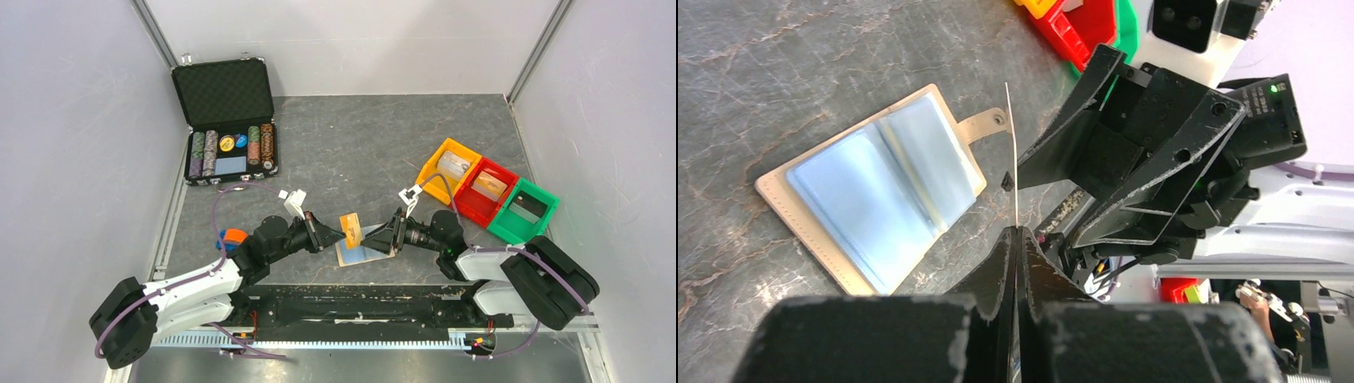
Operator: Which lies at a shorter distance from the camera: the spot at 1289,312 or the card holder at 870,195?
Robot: the card holder at 870,195
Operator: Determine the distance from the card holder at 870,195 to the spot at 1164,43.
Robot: 0.219 m
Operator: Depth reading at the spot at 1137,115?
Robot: 0.232 m
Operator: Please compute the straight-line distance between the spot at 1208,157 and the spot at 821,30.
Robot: 0.254 m
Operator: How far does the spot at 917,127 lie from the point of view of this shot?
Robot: 0.265 m
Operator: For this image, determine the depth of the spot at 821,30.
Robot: 0.219 m
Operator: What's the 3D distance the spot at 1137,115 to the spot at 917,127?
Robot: 0.162 m
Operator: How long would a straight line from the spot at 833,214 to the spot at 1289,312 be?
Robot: 1.419 m
